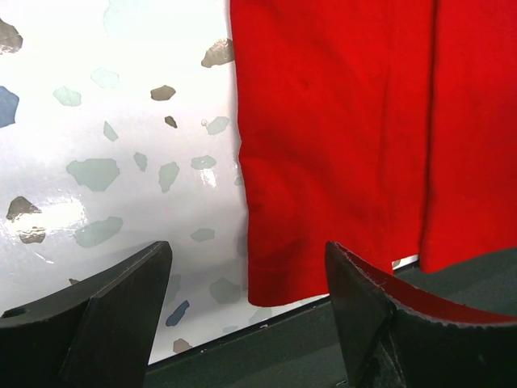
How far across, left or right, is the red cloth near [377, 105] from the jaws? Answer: right 7.0 cm
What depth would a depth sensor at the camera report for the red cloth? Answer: 17.0 cm
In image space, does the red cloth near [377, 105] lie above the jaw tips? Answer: yes
